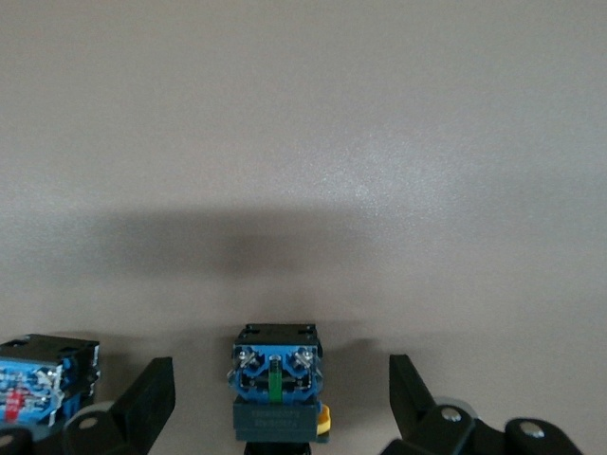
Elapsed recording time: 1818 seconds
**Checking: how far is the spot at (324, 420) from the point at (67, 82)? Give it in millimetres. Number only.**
187

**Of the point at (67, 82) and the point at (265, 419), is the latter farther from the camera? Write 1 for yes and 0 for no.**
0

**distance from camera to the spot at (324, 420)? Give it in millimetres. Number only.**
150

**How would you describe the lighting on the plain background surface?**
The lighting is dim and uneven, with soft shadows and a faint bright sheen on the surface.

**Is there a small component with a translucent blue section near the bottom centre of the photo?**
Yes, a small component with a translucent blue section is near the bottom centre.

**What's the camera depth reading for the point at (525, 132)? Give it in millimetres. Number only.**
169

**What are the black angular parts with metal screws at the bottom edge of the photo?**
Gripper fingers

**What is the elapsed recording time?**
1818 seconds

